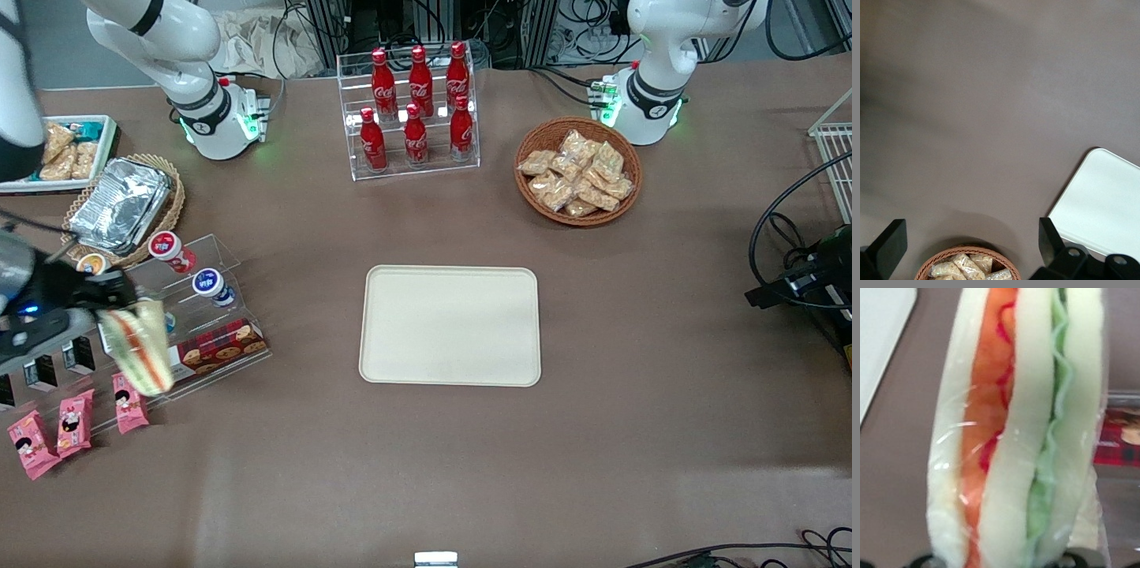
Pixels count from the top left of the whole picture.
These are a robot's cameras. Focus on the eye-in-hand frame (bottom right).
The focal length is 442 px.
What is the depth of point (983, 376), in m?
0.133
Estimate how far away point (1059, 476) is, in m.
0.116
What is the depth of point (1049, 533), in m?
0.110
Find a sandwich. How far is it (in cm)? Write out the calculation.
Pixel: (1018, 431)
Opposite edges: (936, 411), (1100, 427)
Size in the image = sqrt((1100 - 936)**2 + (427 - 411)**2) = 165 px
True size ~ 4.8 cm
Distance = focal length * true size / size in the image = 442 * 4.8 / 165 = 12.9 cm
